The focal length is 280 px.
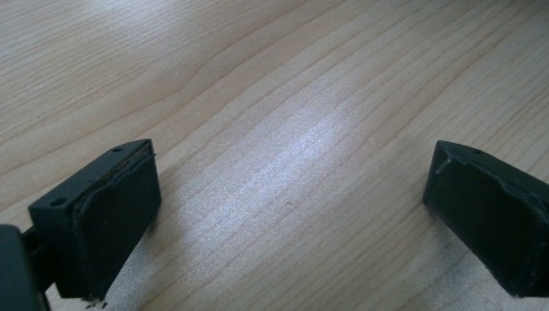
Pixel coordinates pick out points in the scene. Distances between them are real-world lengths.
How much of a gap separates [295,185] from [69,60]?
110 mm

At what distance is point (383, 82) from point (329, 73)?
2.3 cm

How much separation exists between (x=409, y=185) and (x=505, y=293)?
4.3 centimetres

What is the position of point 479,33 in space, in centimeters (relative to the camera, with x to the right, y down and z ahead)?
(9.6, -5.7, 13.0)

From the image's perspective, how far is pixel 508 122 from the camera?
0.112 metres

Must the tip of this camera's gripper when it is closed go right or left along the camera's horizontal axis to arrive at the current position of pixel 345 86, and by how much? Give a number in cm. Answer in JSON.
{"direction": "right", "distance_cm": 1.9}

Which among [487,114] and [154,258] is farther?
[487,114]

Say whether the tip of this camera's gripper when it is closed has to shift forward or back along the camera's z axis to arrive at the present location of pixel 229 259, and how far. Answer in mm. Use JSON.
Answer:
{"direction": "back", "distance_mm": 22}

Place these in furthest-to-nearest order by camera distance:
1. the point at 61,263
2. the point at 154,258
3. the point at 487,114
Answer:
the point at 487,114 > the point at 154,258 > the point at 61,263

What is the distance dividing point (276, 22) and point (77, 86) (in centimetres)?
8.9

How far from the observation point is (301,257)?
9.1cm

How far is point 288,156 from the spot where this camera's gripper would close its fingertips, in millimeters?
9

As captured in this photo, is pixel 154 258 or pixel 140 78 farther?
pixel 140 78

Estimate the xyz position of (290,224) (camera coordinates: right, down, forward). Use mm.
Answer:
(5, 23, 95)

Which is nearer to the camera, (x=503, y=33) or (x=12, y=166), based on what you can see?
(x=12, y=166)

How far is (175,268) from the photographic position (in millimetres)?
88

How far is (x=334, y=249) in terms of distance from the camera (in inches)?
3.62

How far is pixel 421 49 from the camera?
0.125 metres

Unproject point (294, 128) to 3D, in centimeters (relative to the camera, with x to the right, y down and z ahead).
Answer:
(0.8, -1.0, 10.9)

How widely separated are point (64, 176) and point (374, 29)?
0.464ft

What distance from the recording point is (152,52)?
121 millimetres

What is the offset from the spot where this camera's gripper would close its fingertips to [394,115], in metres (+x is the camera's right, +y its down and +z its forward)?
(0.038, -0.018, 0.000)

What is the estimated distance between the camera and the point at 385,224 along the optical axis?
95 mm

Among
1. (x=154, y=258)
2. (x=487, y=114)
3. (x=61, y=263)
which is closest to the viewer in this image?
(x=61, y=263)

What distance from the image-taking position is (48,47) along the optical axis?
0.397 ft

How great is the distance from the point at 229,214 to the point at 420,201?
67 mm

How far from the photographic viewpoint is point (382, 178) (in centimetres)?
10.2
